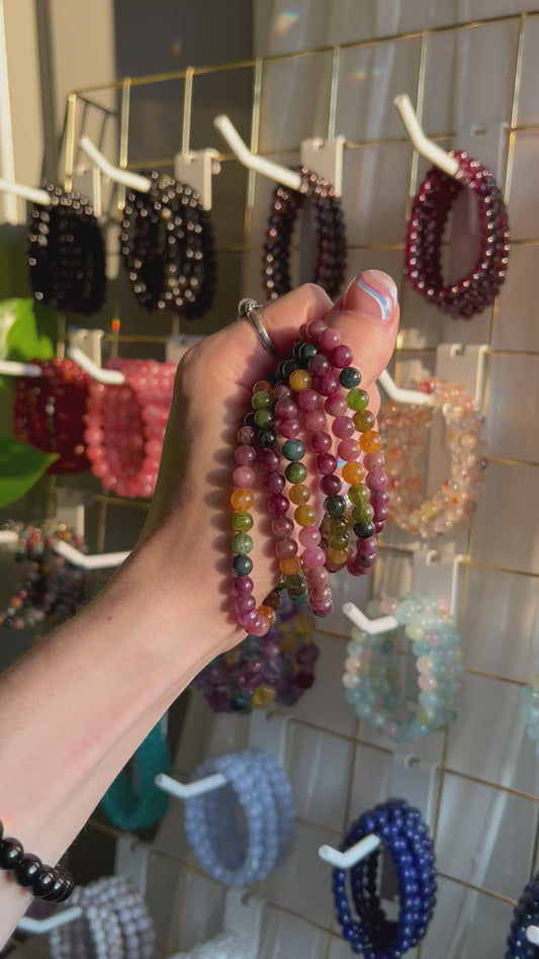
Operator: please estimate depth for the light blue beaded bracelet at 386,675
Robot: approximately 57.2 centimetres
Operator: Between the blue beaded bracelet at 258,817 and pixel 256,351, which is nearer the lens?
Robot: pixel 256,351
Operator: What's the distance to the pink beaded bracelet at 129,426 from the camera position?
Robot: approximately 60.0 centimetres
Operator: What distance is the silver ring at 256,323 from the camera at?
Robot: approximately 39.5 centimetres
Operator: Please report the distance between the lens and the dark red beaded bracelet at 433,236.
Robot: approximately 54.8 centimetres
Operator: How far is pixel 71,299 from where the picture was taken?
Robot: approximately 65.9 centimetres
Operator: What's the camera depth reading for pixel 348,39?
Robot: approximately 59.6 centimetres
Operator: Pixel 536,517 is how far from the camera?
Robot: approximately 54.3 centimetres
